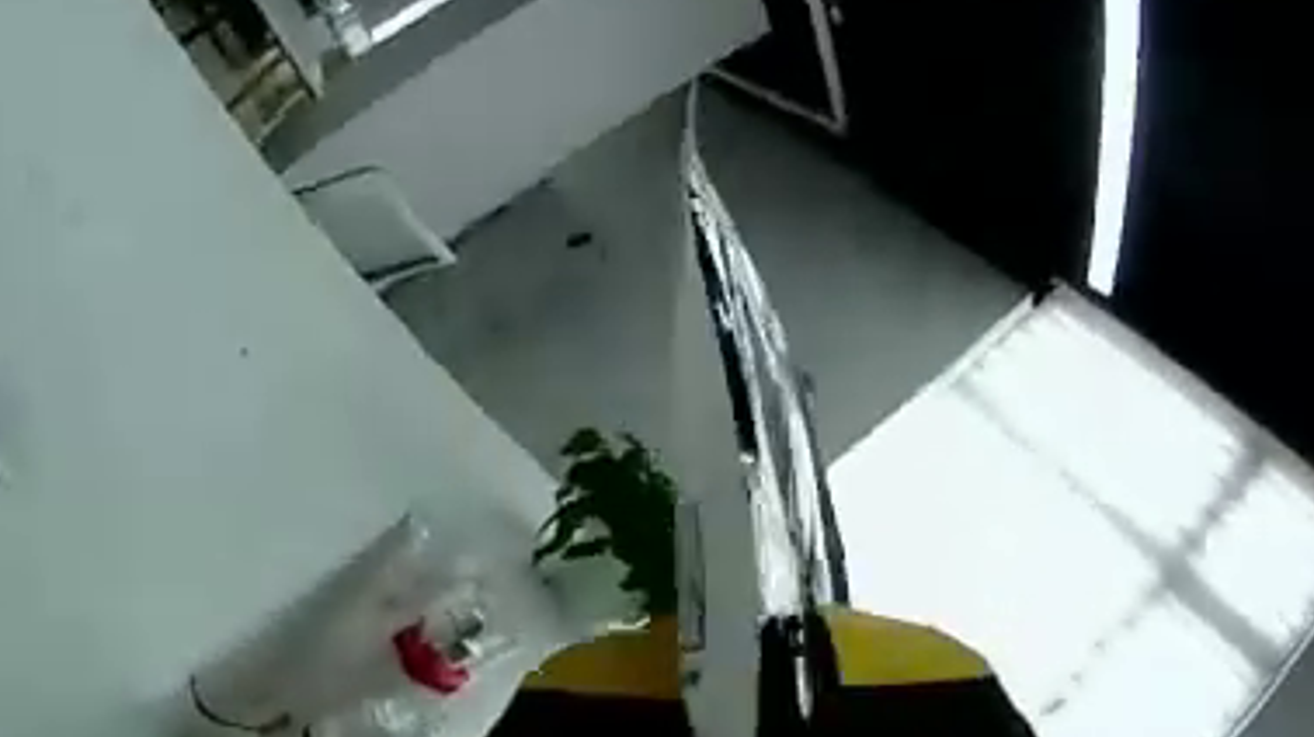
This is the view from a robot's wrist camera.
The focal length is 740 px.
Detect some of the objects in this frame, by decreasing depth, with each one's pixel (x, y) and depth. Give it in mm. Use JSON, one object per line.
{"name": "white chair", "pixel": [359, 210], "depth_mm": 1236}
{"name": "green potted plant", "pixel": [606, 547], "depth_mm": 986}

